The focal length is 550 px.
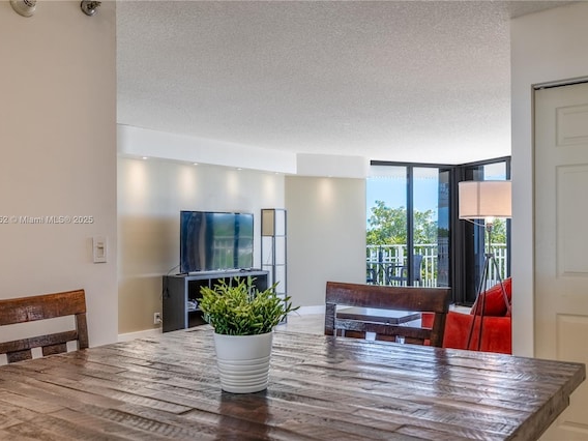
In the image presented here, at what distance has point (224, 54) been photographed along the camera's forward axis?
11.5 ft

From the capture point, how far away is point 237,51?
135 inches

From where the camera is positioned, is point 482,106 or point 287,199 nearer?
point 482,106

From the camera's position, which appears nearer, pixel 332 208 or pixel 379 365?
pixel 379 365

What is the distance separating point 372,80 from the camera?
4.12 meters

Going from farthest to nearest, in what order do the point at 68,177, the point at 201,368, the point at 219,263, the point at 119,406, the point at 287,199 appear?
the point at 287,199
the point at 219,263
the point at 68,177
the point at 201,368
the point at 119,406

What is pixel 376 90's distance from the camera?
442 centimetres

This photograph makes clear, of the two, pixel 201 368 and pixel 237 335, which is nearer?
pixel 237 335

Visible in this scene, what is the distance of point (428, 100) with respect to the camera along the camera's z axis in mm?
4778

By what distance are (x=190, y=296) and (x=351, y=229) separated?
9.84 ft

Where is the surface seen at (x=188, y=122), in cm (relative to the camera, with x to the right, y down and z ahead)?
(-109, -101, 566)

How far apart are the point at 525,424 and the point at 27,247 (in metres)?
2.02

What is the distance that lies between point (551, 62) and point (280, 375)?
230 centimetres

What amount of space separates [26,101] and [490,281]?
7434 mm

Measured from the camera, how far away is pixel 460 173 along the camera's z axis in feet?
29.4

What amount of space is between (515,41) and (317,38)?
3.57 feet

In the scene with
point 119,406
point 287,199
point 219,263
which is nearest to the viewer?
point 119,406

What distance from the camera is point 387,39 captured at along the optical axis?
3246 millimetres

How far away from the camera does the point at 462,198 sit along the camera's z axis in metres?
3.92

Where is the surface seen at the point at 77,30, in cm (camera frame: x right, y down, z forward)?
(-99, -87, 251)

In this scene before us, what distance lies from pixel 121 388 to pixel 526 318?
2.29 m

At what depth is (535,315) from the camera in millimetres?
2903

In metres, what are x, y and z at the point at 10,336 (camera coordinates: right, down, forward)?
(-1.18, 0.48, 2.27)
